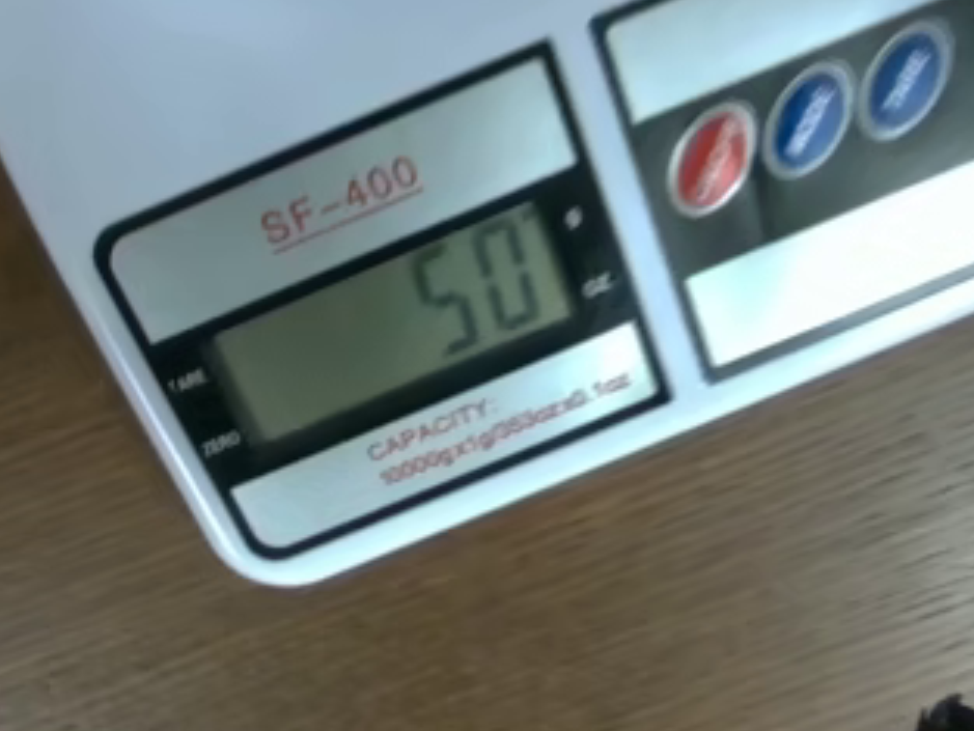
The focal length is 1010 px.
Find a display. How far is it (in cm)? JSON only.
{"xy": [471, 293], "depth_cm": 14.5}
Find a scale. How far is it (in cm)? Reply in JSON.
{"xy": [527, 132], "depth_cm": 13.8}
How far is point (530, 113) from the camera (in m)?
0.137
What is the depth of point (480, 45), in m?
0.134
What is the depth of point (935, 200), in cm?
14.7
